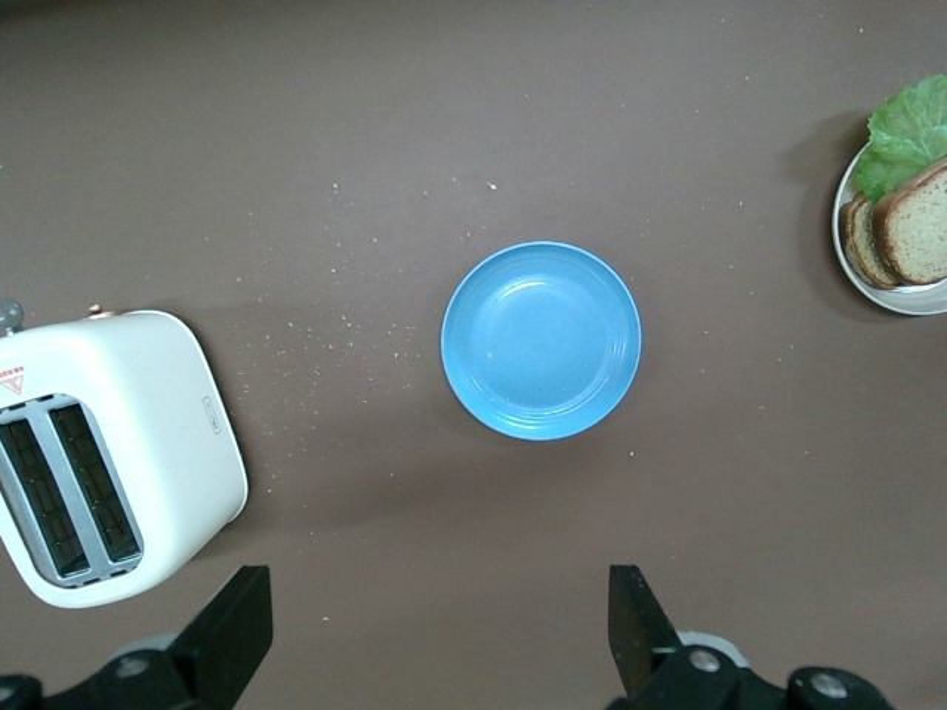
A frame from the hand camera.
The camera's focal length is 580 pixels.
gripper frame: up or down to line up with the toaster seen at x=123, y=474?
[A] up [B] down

[B]

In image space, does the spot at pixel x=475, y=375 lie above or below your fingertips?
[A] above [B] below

[A]

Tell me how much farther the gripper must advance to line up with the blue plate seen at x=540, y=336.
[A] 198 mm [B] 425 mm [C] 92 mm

[B]

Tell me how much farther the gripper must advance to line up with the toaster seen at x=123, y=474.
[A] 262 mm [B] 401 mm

[A]

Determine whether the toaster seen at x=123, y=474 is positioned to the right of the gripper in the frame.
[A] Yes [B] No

[B]

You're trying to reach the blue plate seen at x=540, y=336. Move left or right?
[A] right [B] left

[A]

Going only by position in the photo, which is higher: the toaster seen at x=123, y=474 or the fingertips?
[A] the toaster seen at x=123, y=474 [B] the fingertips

[A]

